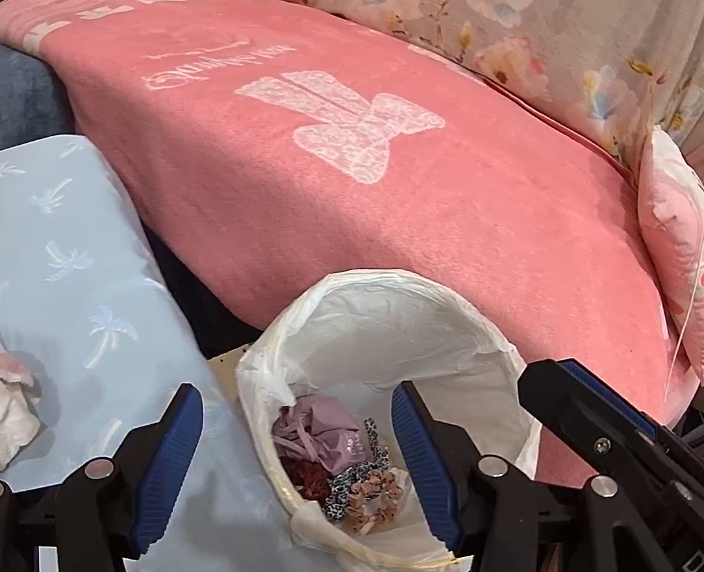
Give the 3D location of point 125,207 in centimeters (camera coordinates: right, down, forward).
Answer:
(-21.7, -7.7, 33.7)

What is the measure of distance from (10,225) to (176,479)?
33.3 centimetres

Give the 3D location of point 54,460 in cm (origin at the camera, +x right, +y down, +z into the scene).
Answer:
(-17.9, 11.0, 17.8)

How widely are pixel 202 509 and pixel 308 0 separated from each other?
114.9 cm

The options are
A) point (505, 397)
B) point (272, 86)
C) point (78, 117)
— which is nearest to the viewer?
point (505, 397)

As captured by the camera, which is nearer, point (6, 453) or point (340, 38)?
point (6, 453)

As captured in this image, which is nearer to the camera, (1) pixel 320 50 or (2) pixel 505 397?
(2) pixel 505 397

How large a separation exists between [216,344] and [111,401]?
349mm

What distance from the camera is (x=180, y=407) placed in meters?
0.098

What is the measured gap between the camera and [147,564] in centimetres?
16.6

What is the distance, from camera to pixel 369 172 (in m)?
0.402

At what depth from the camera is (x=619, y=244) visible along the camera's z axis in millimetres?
523

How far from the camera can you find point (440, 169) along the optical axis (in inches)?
18.27

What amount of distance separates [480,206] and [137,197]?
0.469 m

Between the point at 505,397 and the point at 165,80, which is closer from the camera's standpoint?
the point at 505,397

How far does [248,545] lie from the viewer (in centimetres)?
19.6

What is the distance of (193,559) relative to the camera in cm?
17.8

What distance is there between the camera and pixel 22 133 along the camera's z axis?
482 mm

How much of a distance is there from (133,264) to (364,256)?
20.9 cm

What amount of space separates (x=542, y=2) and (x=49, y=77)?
38.44 inches

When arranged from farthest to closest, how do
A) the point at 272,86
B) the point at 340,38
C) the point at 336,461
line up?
the point at 340,38, the point at 272,86, the point at 336,461

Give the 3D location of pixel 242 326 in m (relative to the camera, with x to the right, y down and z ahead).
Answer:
(-0.154, 0.057, 0.549)

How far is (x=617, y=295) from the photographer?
17.41 inches
